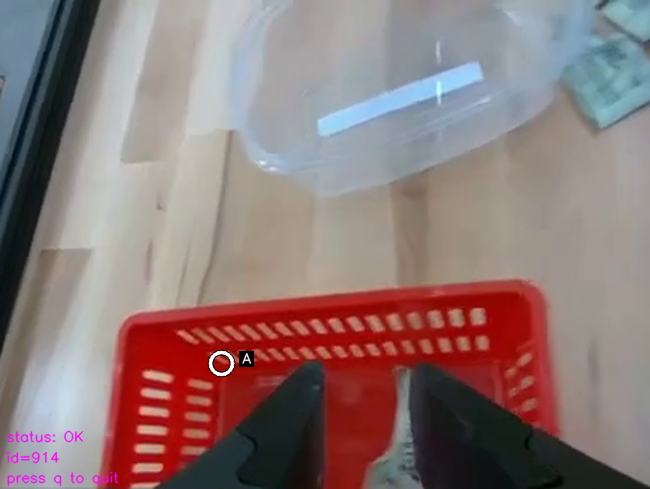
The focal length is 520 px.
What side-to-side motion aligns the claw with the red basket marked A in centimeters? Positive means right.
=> -5.3
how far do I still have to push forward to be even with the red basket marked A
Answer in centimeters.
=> 10.2
